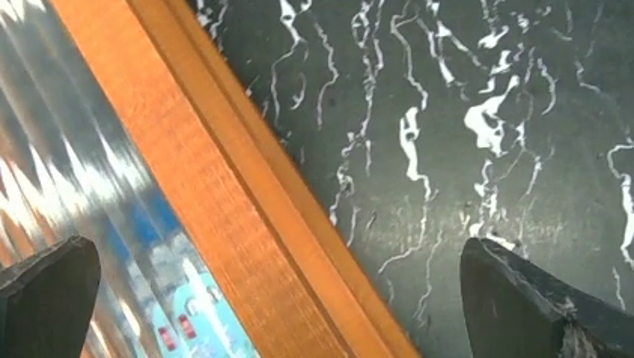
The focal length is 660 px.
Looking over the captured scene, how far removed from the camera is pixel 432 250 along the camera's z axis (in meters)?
0.45

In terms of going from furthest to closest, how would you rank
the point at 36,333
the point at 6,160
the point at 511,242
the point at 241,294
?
1. the point at 511,242
2. the point at 6,160
3. the point at 241,294
4. the point at 36,333

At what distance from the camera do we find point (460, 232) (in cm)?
45.1

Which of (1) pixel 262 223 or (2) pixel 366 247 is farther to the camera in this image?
(2) pixel 366 247

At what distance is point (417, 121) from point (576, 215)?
12.5 cm

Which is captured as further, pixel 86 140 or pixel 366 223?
pixel 366 223

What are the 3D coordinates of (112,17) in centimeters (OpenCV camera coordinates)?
(-5.9, -4.7, 18.6)

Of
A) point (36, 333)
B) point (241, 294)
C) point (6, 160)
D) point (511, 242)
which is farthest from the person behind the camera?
point (511, 242)

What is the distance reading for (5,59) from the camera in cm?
19.5

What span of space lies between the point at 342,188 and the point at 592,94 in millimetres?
185

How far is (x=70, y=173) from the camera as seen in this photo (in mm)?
188

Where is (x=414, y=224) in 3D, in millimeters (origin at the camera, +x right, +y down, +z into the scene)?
(68, 32, 456)

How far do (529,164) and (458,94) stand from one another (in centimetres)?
7.0

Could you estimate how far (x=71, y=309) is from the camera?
13.4 centimetres

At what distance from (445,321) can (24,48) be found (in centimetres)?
33.2

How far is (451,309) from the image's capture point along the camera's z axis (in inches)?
17.47

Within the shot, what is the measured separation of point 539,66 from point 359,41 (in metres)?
0.13

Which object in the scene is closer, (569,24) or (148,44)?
(148,44)

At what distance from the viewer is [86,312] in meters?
0.14

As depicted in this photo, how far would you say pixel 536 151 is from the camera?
452 millimetres

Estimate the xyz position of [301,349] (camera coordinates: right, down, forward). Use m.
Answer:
(-0.004, 0.043, 0.167)

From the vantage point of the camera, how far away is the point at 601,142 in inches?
17.59

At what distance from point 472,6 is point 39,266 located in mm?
416
